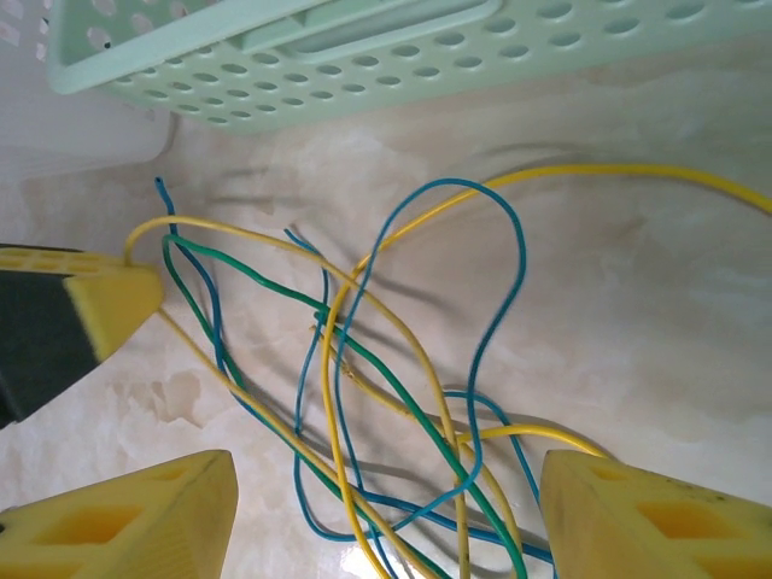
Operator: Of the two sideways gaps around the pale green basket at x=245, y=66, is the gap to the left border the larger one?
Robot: no
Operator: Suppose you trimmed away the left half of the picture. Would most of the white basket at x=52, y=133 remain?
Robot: no
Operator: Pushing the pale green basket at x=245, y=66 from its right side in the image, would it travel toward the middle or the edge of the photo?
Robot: the edge
